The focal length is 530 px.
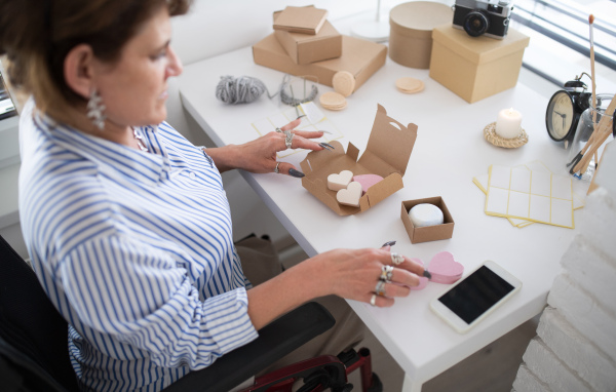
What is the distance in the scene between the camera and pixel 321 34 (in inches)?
56.5

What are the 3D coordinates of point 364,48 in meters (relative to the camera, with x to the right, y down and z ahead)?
(0.16, -0.42, 1.50)

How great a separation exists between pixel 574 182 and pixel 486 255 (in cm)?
31

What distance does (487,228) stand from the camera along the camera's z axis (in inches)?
40.6

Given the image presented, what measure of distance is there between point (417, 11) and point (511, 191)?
0.69 meters

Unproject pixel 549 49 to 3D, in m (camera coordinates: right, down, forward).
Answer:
(0.76, -0.46, 1.67)

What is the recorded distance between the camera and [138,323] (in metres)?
0.79

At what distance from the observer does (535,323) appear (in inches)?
65.4

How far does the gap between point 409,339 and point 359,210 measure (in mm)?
301

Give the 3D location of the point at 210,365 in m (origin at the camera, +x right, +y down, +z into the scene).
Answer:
(-0.16, 0.29, 0.90)

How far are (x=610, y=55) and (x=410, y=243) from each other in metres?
0.96

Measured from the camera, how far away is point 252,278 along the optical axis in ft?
4.17

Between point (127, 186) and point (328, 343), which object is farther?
point (328, 343)

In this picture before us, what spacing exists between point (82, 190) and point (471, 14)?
1003mm

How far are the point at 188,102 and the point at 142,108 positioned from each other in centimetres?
64

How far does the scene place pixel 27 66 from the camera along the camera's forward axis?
72 cm

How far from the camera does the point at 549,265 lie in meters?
0.96

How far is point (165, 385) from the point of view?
0.97 metres

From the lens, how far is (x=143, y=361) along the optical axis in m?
0.94

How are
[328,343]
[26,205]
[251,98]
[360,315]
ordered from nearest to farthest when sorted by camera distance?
1. [26,205]
2. [360,315]
3. [328,343]
4. [251,98]

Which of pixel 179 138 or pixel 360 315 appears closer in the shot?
pixel 360 315

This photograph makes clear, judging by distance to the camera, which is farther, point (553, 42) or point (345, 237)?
point (553, 42)

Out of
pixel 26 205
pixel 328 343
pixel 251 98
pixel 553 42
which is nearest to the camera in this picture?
pixel 26 205
